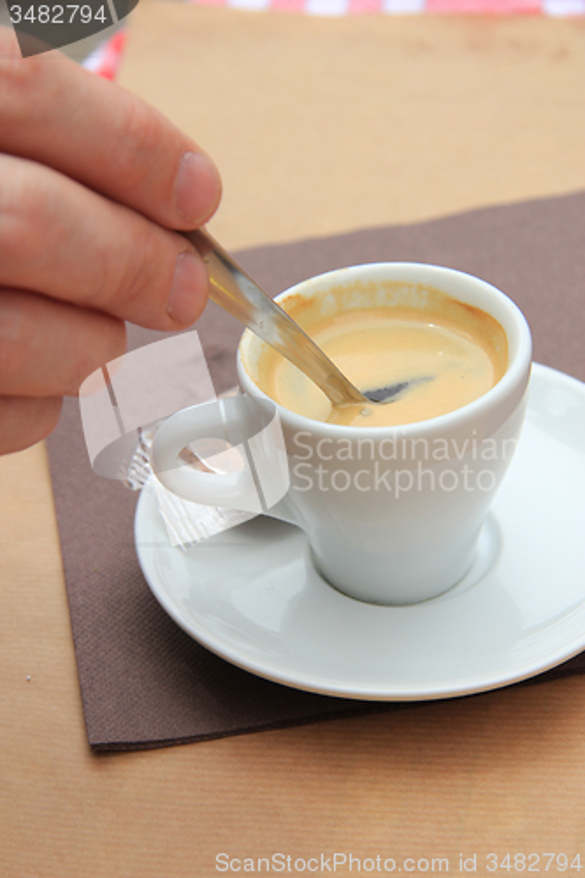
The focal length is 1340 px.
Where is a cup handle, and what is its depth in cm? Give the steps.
Pixel: (238, 441)
Edge pixels: (157, 431), (287, 482)
Span in the image = √((287 - 157)² + (482 - 431)²) = 140 px
Physical span ≈ 3.2 cm
Distance from the camera = focal length × physical span / span in the image = 1340 × 3.2 / 140 = 30.6 cm
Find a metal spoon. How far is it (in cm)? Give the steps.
Pixel: (280, 325)
Edge pixels: (183, 232), (369, 403)
Span in the image = √((369 - 183)² + (403 - 232)²) = 253 px
Physical span ≈ 5.2 cm
Distance from the camera = focal length × physical span / span in the image = 1340 × 5.2 / 253 = 27.5 cm
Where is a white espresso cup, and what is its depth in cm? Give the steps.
Pixel: (368, 471)
Edge pixels: (174, 492), (522, 422)
Span in the image = √((522 - 174)² + (492 - 422)²) = 355 px
Physical span ≈ 7.9 cm
Distance from the camera = focal length × physical span / span in the image = 1340 × 7.9 / 355 = 29.8 cm
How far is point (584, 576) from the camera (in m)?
0.302
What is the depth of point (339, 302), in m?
0.340
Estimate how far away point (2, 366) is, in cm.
24.8
